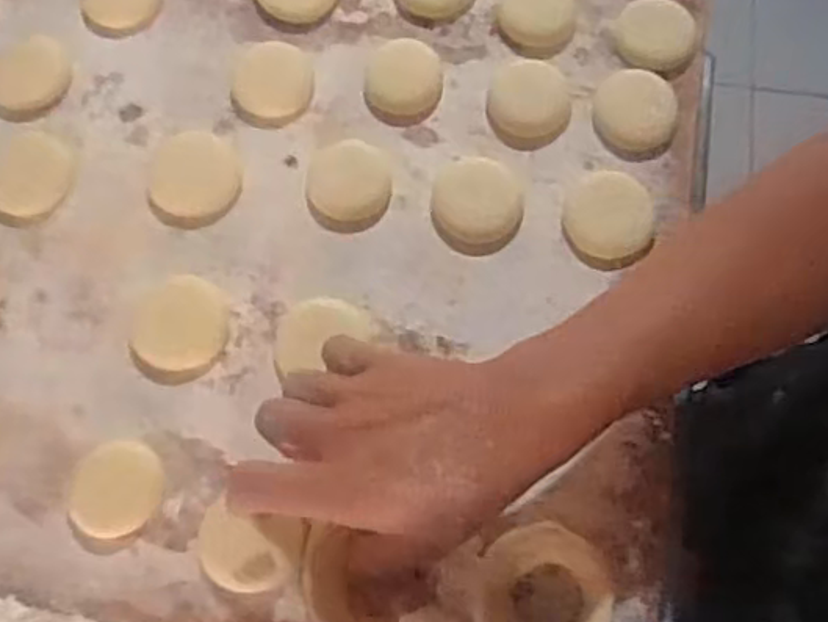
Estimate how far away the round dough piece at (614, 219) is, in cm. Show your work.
Opposite edges: (607, 169), (607, 270)
Actual size ≈ 5.7 cm
Size in pixels = 270 - 169 = 101 px
Focal length ≈ 960 px
Distance from the camera = focal length · actual size / size in pixels = 960 · 5.7 / 101 = 54.2 cm
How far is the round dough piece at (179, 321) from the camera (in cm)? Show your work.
Opposite edges: (178, 275), (178, 379)
Actual size ≈ 5.6 cm
Size in pixels = 379 - 275 = 104 px
Distance from the camera = focal length · actual size / size in pixels = 960 · 5.6 / 104 = 51.7 cm
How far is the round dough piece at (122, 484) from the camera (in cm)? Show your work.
Opposite edges: (116, 439), (116, 541)
Actual size ≈ 5.2 cm
Size in pixels = 541 - 439 = 102 px
Distance from the camera = focal length · actual size / size in pixels = 960 · 5.2 / 102 = 48.9 cm
